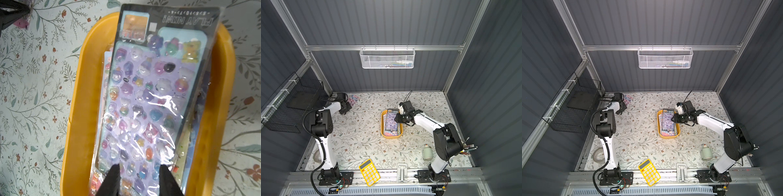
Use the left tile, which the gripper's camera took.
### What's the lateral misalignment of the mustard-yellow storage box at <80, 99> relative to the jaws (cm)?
Should be 7.7 cm to the left.

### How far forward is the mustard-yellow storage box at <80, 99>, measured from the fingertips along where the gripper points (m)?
About 0.094 m.

